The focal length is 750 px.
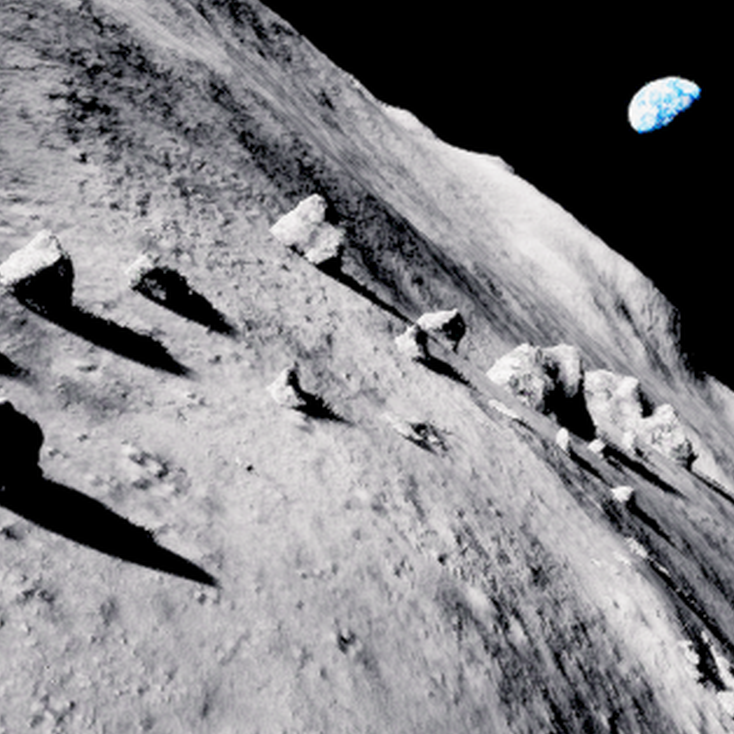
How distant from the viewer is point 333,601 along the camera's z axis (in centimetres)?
1626

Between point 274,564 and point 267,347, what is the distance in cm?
1897

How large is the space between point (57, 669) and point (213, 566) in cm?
465

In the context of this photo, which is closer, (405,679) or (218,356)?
(405,679)

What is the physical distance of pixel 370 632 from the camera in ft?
53.0

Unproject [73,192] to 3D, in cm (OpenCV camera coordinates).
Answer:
(-1603, -955, 3901)

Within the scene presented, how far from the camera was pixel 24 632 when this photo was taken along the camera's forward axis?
10095 millimetres

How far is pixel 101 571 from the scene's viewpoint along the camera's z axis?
1225cm

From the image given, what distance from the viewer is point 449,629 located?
62.0 feet

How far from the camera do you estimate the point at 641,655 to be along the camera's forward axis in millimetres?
28438

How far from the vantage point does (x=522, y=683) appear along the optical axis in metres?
19.1

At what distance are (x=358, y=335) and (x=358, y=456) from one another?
20237 millimetres

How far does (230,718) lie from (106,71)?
6172 cm

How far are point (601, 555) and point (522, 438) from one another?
46.5 ft

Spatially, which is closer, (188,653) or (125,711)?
(125,711)

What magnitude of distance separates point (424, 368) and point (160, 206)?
20.2 meters

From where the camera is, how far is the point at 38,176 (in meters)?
37.5

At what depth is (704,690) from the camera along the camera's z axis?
2901 centimetres

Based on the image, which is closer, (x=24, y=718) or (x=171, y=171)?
(x=24, y=718)

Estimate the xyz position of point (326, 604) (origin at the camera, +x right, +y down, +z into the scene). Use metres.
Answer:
(-0.89, 4.73, 15.97)

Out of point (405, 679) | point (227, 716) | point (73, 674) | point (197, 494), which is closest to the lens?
point (73, 674)

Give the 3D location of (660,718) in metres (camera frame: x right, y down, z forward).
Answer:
(8.84, 10.50, 24.95)

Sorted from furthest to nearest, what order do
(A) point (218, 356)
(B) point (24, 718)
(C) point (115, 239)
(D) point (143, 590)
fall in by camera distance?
(C) point (115, 239) → (A) point (218, 356) → (D) point (143, 590) → (B) point (24, 718)
